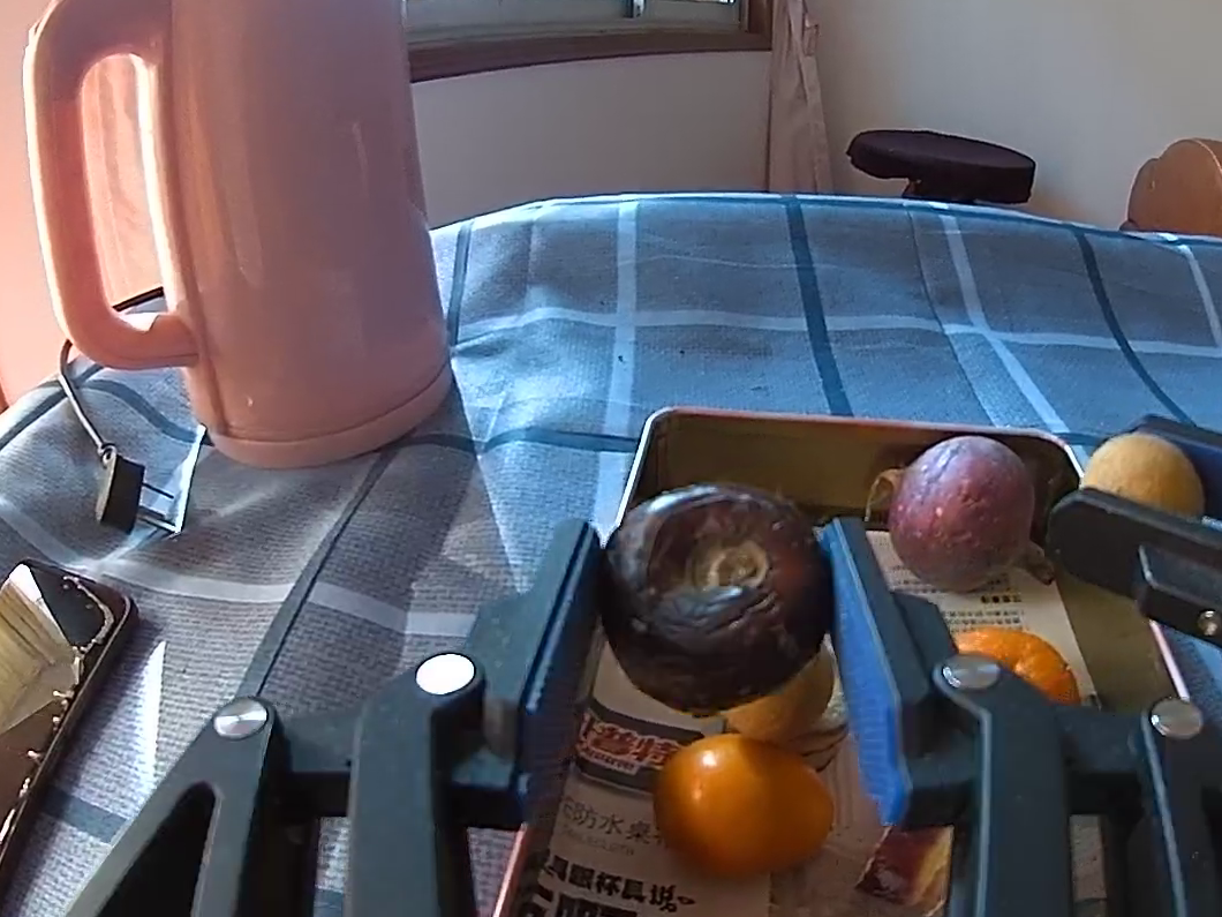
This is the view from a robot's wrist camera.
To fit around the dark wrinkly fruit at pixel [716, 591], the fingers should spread 3.8 centimeters.
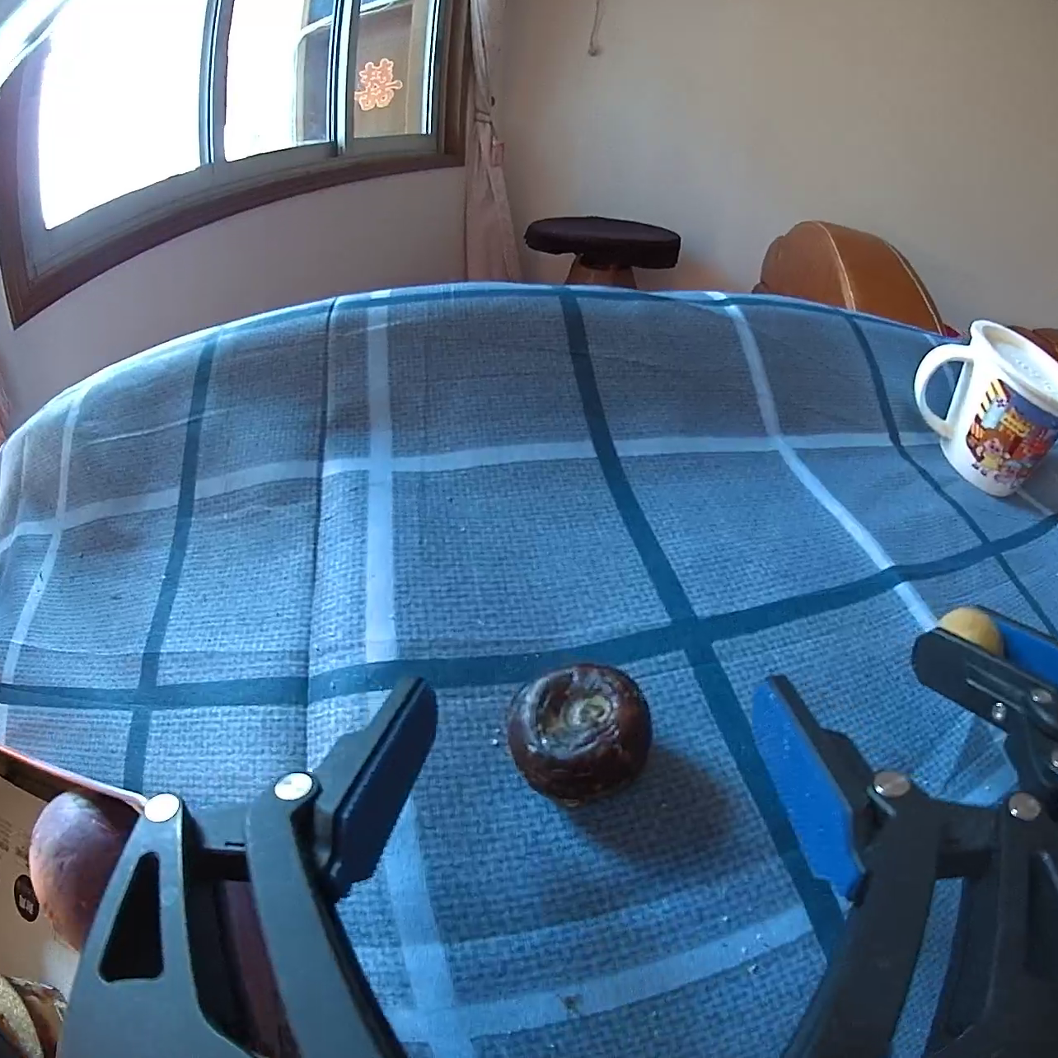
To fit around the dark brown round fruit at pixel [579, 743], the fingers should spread 3.6 centimeters.
